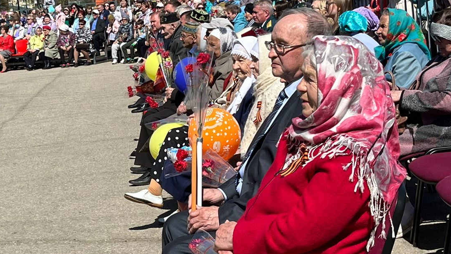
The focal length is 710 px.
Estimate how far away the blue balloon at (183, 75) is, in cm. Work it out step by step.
Edges: (192, 56), (181, 92)
True span ≈ 37.5 cm
Apparent span = √((192 - 181)² + (92 - 56)²) = 38 px
Depth = focal length · true span / apparent span = 710 · 37.5 / 38 = 700.7 cm
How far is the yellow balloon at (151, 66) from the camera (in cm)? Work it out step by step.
Edges: (156, 51), (149, 78)
True span ≈ 36.1 cm
Apparent span = √((156 - 149)² + (78 - 51)²) = 28 px
Depth = focal length · true span / apparent span = 710 · 36.1 / 28 = 915.4 cm
